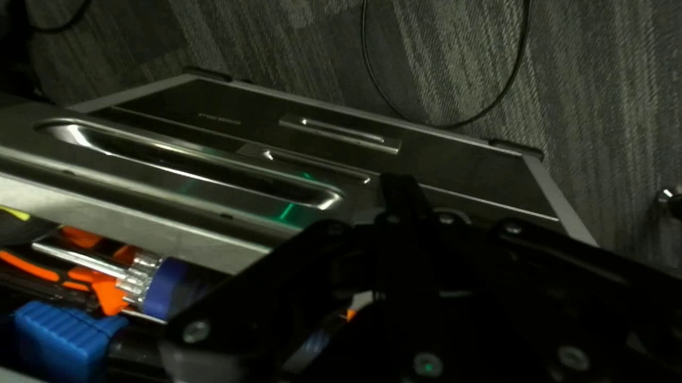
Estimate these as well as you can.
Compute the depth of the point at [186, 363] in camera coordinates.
7.7 cm
